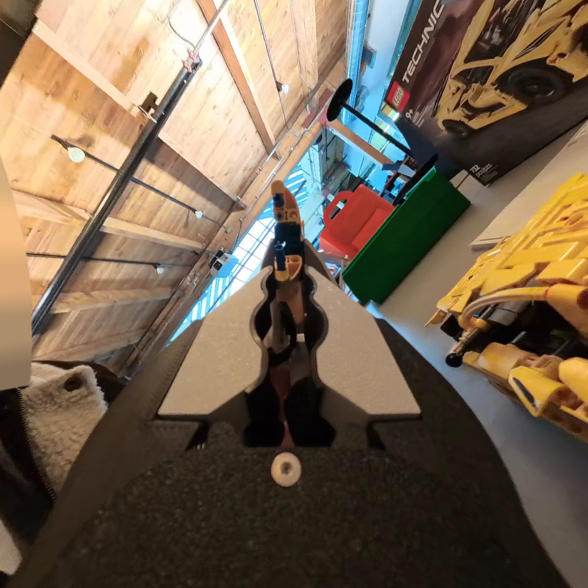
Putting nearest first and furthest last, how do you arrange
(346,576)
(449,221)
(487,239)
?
(346,576)
(487,239)
(449,221)

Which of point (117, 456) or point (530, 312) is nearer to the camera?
point (117, 456)

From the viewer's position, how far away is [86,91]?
220.5 cm

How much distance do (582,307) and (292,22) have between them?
5.158 m

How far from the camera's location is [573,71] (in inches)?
11.66

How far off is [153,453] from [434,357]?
248 millimetres

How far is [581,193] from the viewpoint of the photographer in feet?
0.343

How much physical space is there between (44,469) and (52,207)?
3214 millimetres

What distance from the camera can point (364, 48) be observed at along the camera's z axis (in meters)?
4.809

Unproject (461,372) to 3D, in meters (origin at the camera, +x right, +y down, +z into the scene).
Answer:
(0.130, 0.061, 0.196)

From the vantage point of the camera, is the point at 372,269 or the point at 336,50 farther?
the point at 336,50

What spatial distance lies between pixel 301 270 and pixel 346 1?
626.8cm

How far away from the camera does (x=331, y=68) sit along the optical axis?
4.812 metres

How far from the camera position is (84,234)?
2585 mm

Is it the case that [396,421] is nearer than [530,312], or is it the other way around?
[396,421]

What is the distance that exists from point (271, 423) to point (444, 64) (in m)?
0.540

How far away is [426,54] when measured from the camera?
389 mm

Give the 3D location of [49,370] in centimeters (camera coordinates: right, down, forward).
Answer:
(-28.4, 9.0, 29.0)

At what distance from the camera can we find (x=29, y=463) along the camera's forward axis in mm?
207

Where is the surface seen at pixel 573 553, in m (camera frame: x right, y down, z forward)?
(0.096, 0.089, 0.087)

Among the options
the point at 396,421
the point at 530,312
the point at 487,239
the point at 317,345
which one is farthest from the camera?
the point at 487,239

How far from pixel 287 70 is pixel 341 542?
18.051 ft

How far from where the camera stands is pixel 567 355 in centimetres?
9.3
